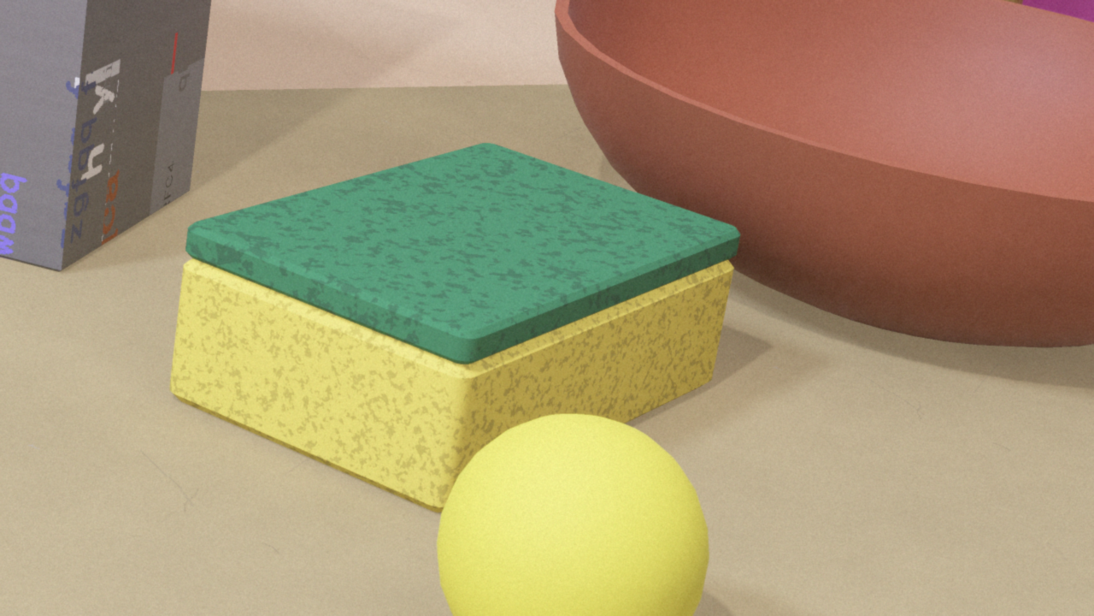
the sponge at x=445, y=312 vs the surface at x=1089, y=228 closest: the sponge at x=445, y=312
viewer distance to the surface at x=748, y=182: 0.481 m
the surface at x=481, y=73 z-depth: 0.678 m
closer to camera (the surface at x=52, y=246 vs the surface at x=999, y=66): the surface at x=52, y=246
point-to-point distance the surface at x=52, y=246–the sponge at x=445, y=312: 0.115 m
